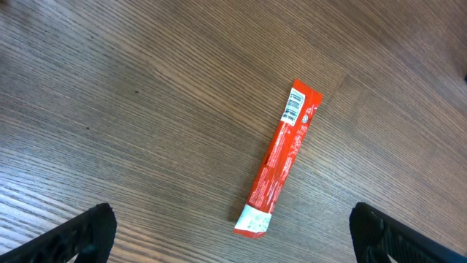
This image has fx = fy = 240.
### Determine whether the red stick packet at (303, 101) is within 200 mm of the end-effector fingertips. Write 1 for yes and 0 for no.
1

